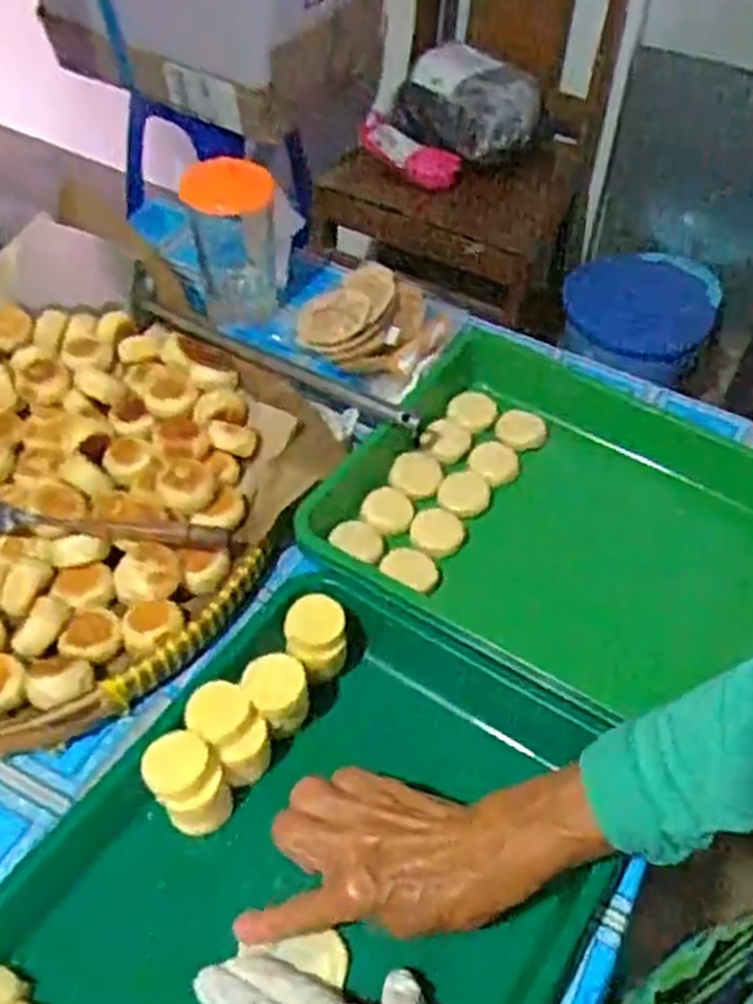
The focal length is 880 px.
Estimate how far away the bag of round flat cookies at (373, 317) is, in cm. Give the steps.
Opposite edges: (316, 295), (427, 364)
Physical size ≈ 11.6 cm
Size in the image = √((427 - 316)² + (364 - 295)²) = 131 px
Distance from the camera = focal length · physical size / size in the image = 880 · 11.6 / 131 = 77.9 cm
